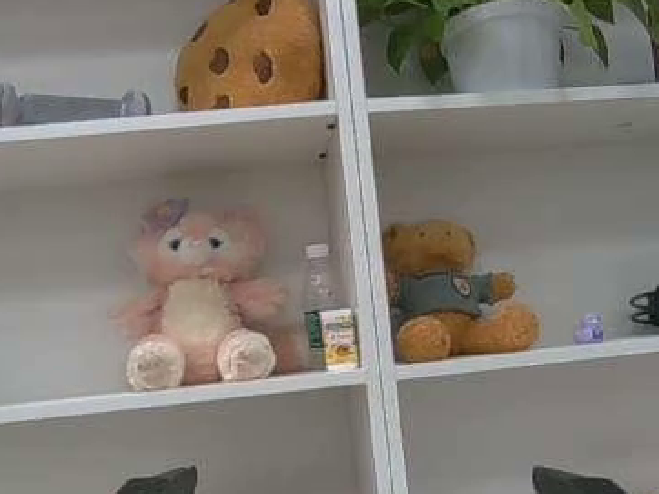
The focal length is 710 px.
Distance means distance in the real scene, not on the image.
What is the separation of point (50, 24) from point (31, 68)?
0.075 metres

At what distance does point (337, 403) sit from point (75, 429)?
0.406 m

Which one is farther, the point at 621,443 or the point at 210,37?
the point at 621,443

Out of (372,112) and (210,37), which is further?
(210,37)

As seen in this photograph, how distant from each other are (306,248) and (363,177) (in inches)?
6.44

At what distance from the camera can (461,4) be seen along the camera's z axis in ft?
3.409

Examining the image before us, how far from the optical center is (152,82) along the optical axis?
3.763 ft

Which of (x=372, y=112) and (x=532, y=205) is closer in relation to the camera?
(x=372, y=112)

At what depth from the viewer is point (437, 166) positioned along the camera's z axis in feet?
3.889

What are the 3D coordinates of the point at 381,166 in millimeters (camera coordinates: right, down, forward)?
(85, -128, 1175)

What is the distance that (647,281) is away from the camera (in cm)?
119.4

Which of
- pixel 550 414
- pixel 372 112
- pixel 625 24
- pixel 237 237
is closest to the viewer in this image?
pixel 372 112

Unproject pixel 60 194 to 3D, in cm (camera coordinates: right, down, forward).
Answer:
(-41.7, -8.1, 111.6)

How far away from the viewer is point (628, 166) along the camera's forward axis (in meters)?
1.220

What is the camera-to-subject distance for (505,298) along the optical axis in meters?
1.080

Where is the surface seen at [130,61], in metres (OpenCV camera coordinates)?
(-0.313, -0.290, 1.148)

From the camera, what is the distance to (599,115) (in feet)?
3.478

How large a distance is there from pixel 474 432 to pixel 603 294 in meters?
0.320

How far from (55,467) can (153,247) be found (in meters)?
0.375

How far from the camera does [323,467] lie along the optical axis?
1.097 meters

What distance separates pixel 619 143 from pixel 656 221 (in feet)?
0.482

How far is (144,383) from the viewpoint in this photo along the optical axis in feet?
2.883

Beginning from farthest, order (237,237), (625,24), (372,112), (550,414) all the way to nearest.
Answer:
(625,24) > (550,414) > (237,237) > (372,112)
